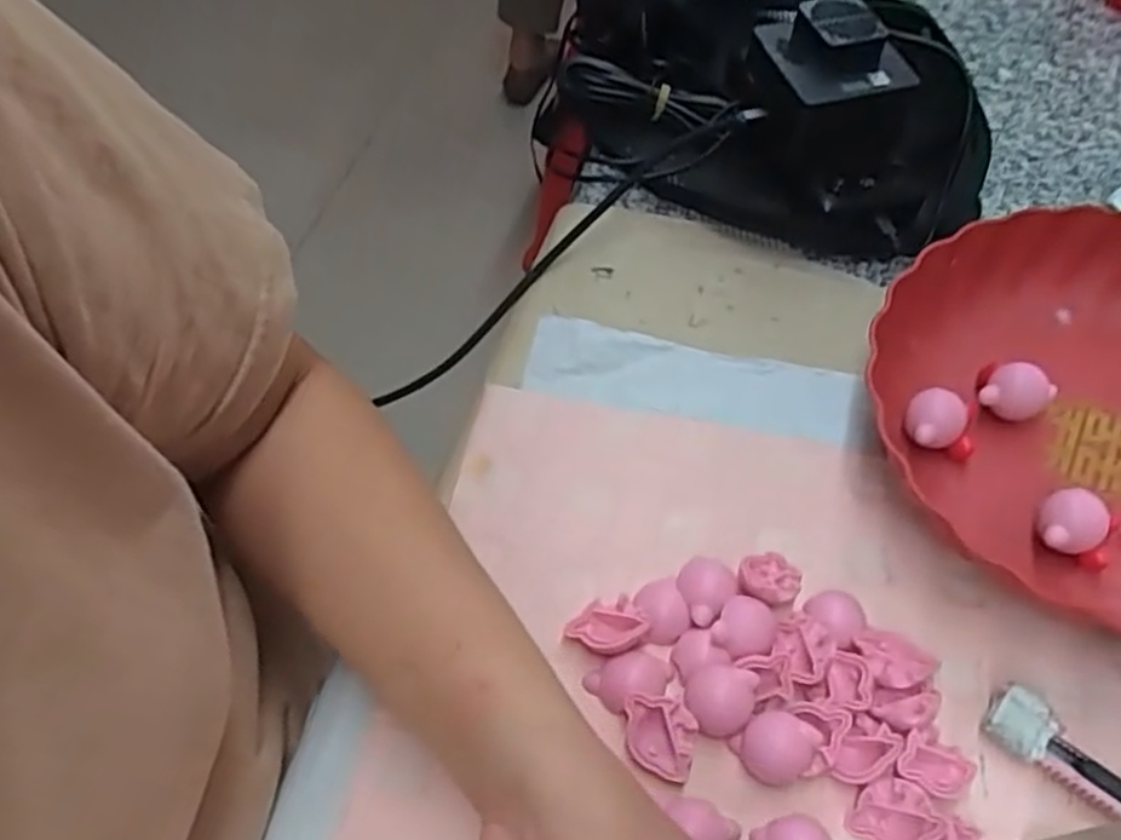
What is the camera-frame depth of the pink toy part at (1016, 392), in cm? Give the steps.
Opposite edges: (977, 392), (1057, 392)
Physical size across the view: about 4.1 cm
Size in the image = 1057 - 977 = 80 px
Focal length: about 830 px
Distance = focal length * physical size / size in the image = 830 * 4.1 / 80 = 42.5 cm
